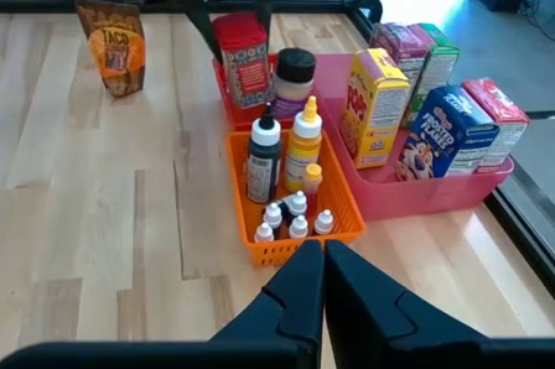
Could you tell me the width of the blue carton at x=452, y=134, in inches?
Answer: 3.2 inches.
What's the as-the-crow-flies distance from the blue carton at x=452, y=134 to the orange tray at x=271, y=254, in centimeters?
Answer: 21.2 centimeters.
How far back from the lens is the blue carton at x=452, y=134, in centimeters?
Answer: 39.4 centimeters.
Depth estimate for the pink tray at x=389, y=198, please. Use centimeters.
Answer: 42.2 centimeters.
